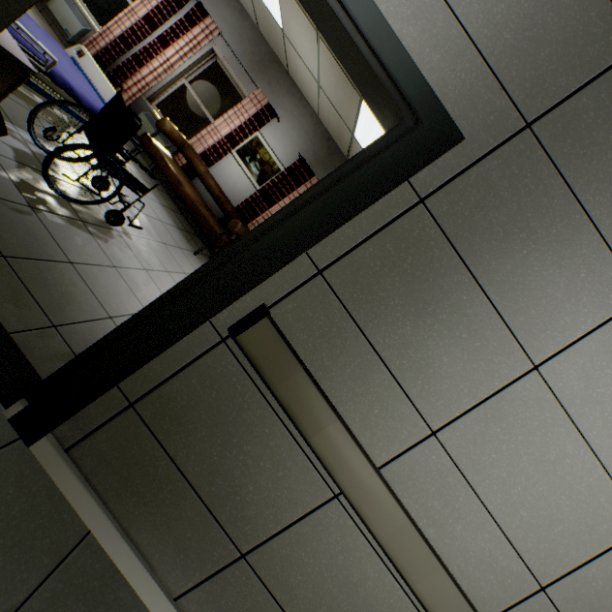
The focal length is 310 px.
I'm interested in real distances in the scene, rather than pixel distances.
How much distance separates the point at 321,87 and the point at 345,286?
5086mm

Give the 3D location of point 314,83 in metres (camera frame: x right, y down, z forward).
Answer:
(0.14, -3.72, 5.18)

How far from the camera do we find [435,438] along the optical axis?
1287 mm

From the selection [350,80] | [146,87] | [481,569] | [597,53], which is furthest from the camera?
[146,87]

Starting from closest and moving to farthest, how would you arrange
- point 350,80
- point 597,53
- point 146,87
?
point 597,53, point 350,80, point 146,87

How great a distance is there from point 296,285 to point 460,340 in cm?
70

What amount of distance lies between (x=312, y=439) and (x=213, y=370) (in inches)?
19.5

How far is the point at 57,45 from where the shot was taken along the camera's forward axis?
10.4ft

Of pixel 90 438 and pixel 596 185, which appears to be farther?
pixel 90 438

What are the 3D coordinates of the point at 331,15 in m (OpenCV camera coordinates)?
(0.10, -1.15, 1.22)

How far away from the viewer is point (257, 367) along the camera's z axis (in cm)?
124

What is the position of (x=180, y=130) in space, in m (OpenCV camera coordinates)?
(-2.54, -3.56, 6.27)

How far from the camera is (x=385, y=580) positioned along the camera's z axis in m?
1.33

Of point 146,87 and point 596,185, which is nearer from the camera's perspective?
point 596,185

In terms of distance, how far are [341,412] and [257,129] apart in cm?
618

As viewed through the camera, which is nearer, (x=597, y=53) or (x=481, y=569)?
(x=597, y=53)

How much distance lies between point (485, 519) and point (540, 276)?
3.38 ft

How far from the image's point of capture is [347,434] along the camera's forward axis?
1250mm

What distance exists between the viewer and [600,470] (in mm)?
1270

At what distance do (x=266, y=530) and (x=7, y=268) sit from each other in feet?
6.57

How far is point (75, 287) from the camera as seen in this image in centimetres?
219

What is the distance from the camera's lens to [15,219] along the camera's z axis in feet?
6.82

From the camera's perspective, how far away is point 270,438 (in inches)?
51.7
